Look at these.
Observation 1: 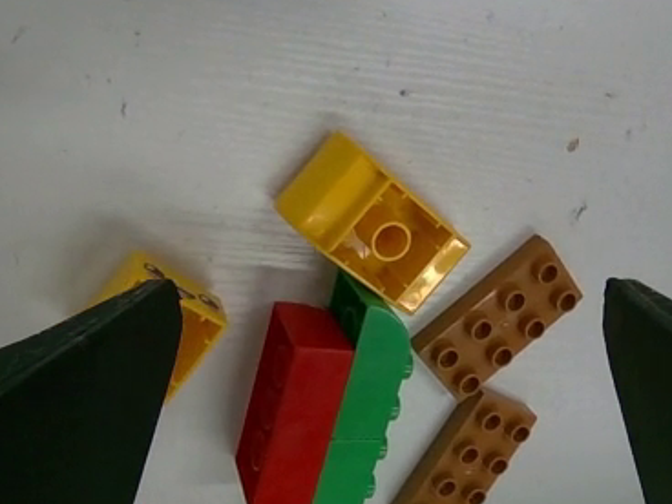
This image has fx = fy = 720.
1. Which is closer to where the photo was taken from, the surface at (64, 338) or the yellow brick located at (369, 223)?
surface at (64, 338)
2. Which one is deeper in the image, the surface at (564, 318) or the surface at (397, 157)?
surface at (564, 318)
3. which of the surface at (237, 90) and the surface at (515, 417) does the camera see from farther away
surface at (515, 417)
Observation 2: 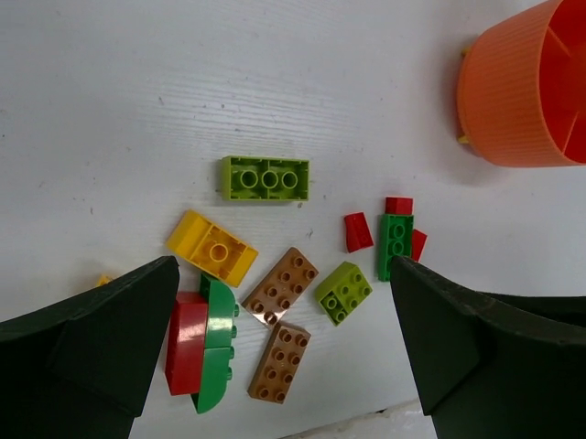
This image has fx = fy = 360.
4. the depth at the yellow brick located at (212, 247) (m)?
0.251
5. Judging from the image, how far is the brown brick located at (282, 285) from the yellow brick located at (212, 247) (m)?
0.071
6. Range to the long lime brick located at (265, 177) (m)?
0.276
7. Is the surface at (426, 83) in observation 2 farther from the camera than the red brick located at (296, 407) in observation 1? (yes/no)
Yes.
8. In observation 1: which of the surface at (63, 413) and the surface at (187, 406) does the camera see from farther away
surface at (187, 406)
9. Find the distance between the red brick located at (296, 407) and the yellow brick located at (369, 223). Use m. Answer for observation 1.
0.061
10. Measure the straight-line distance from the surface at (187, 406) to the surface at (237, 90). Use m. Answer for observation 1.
0.107
